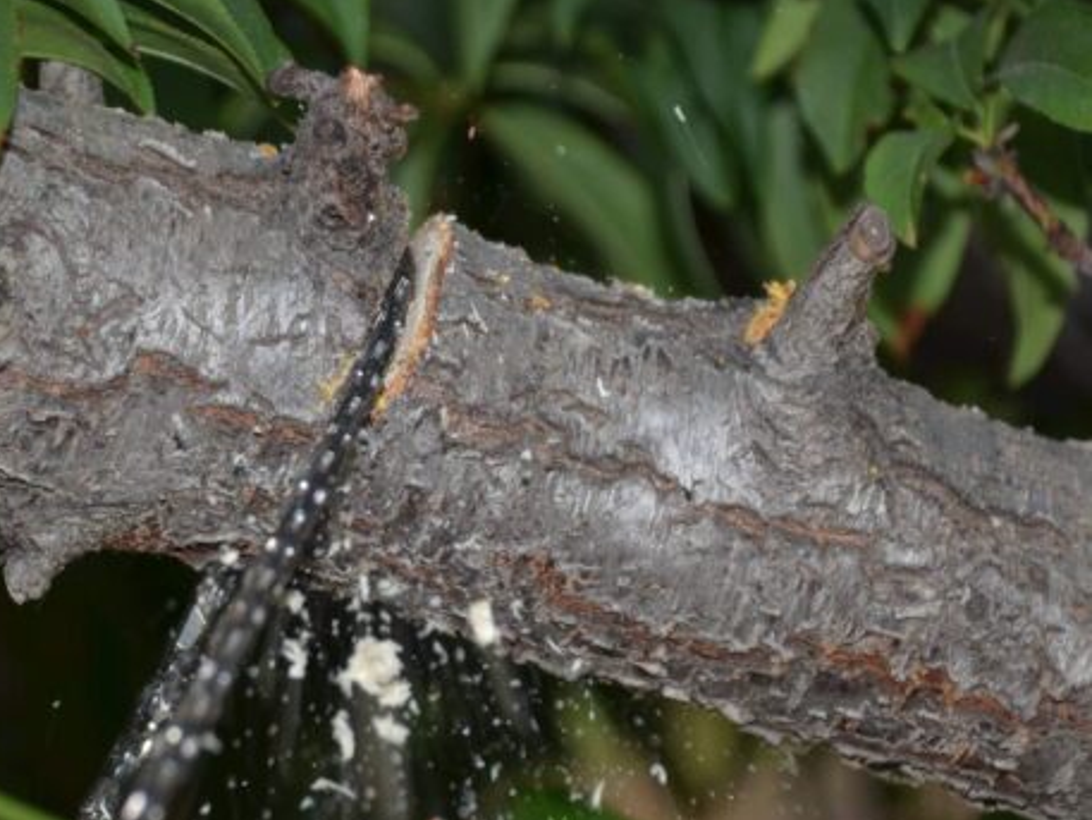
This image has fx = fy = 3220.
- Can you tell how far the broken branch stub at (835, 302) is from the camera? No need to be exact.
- ~68 cm
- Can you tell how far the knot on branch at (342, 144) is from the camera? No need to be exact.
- ~65 cm
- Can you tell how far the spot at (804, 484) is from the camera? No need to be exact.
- ~69 cm
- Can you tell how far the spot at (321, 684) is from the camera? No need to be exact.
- ~82 cm
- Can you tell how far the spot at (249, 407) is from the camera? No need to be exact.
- ~65 cm
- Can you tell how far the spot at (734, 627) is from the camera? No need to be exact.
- ~69 cm
